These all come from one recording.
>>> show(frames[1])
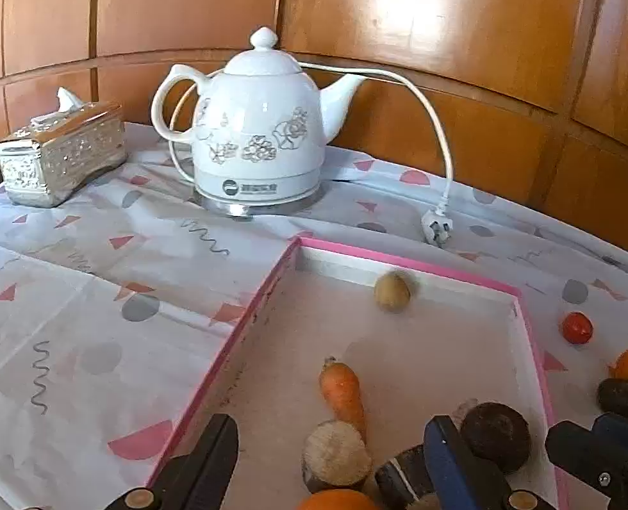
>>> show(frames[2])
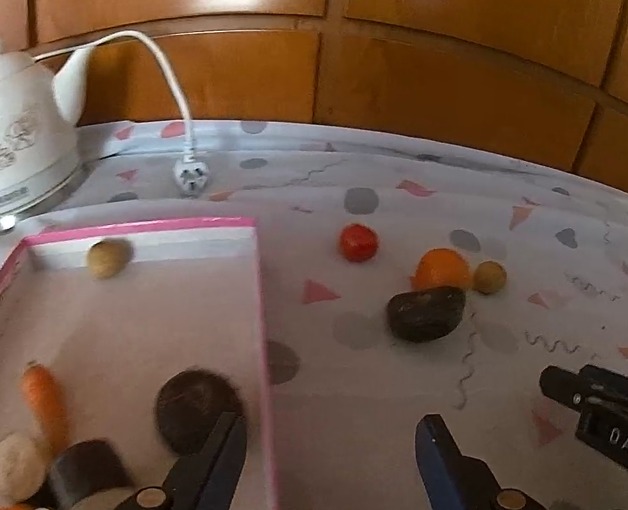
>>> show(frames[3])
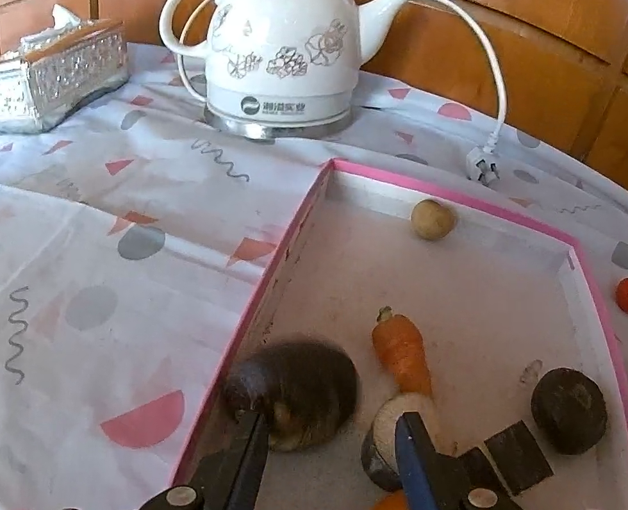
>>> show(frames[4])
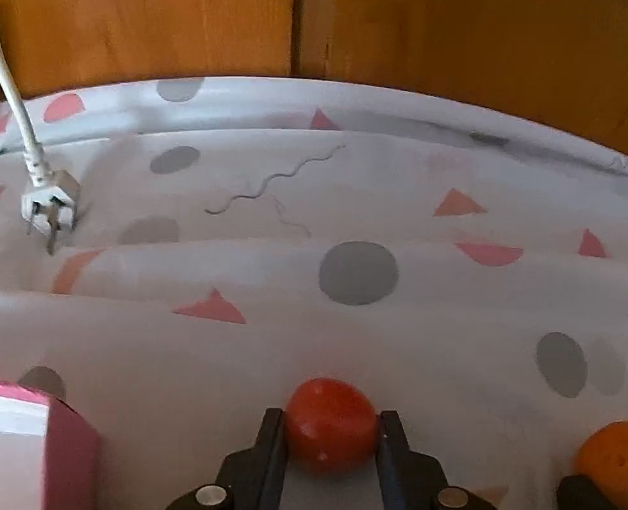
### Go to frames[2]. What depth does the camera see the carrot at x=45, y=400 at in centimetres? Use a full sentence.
From where the picture was taken, the carrot at x=45, y=400 is about 15.3 centimetres away.

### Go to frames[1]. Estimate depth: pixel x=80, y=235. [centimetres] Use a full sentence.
Along the camera's viewing axis, pixel x=80, y=235 is 36.5 centimetres out.

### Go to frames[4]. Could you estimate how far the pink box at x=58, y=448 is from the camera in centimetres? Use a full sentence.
From where the picture was taken, the pink box at x=58, y=448 is about 8.0 centimetres away.

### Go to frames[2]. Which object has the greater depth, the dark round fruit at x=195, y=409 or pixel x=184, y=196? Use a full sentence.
Seen from the camera, of the dark round fruit at x=195, y=409 and pixel x=184, y=196 the further one is pixel x=184, y=196.

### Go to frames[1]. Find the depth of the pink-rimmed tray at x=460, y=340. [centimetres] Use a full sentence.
The image puts the pink-rimmed tray at x=460, y=340 at a depth of 26.7 centimetres.

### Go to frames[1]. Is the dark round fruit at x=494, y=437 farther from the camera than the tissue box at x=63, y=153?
No.

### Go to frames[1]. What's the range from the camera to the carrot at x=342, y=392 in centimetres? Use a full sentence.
Measured from the camera, the carrot at x=342, y=392 is 20.0 centimetres away.

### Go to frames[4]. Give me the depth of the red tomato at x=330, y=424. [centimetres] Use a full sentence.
In camera coordinates, the red tomato at x=330, y=424 has a depth of 10.1 centimetres.

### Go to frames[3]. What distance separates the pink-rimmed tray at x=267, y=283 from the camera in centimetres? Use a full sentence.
The pink-rimmed tray at x=267, y=283 has a depth from the camera of 17.1 centimetres.

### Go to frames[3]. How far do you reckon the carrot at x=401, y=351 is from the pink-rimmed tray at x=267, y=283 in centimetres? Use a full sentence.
Going straight from the carrot at x=401, y=351 to the pink-rimmed tray at x=267, y=283 covers 6.5 centimetres.

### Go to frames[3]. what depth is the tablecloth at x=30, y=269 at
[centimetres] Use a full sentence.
The camera sees the tablecloth at x=30, y=269 at a depth of 20.0 centimetres.

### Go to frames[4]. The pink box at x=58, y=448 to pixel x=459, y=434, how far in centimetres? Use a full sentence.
Measured in 3D, the distance from the pink box at x=58, y=448 to pixel x=459, y=434 is 12.9 centimetres.

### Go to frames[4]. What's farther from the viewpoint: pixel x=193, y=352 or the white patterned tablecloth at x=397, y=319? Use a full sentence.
Seen from the camera, of pixel x=193, y=352 and the white patterned tablecloth at x=397, y=319 the further one is the white patterned tablecloth at x=397, y=319.

